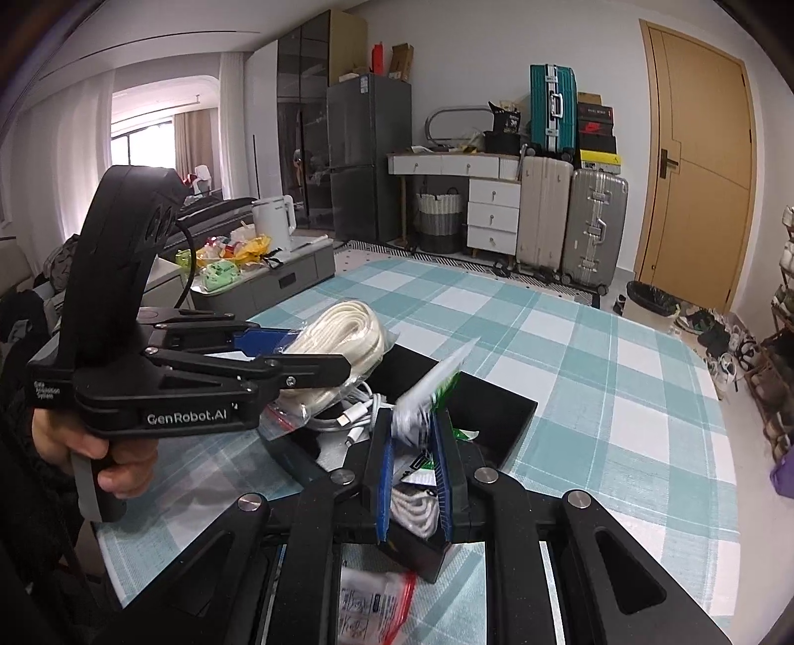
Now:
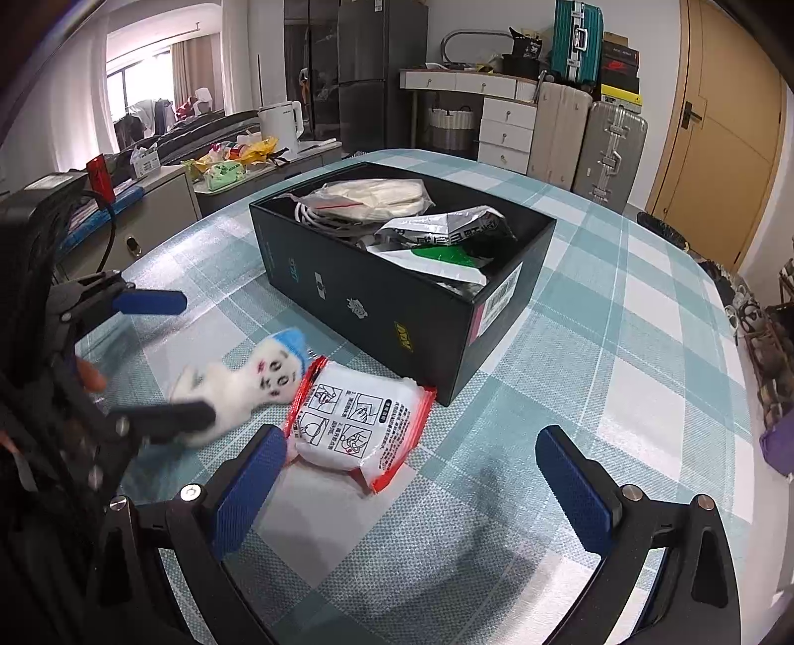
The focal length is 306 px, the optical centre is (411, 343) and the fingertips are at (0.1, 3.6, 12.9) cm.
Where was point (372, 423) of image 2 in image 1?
[367, 613]
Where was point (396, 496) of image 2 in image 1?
out of view
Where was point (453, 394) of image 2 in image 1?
[438, 574]
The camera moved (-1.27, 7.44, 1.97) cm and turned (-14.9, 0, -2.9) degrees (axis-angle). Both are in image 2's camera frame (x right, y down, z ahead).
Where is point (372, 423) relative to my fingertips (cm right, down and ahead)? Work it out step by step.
Same point in image 1: (367, 613)
Lens distortion: too large to triangulate
Depth by eye ≈ 12.8 cm
Right of the camera = (x - centre x) * depth / focal length = (372 - 411) * 12.8 / 306 = -1.6 cm
Down from the camera = (y - centre y) * depth / focal length = (423 - 343) * 12.8 / 306 = 3.3 cm
From the fingertips = (right, down, depth) - fingertips = (-1.6, 3.3, 12.8) - (0.1, 3.6, 12.9) = (-1.7, -0.3, -0.1) cm
Between the fingers? yes
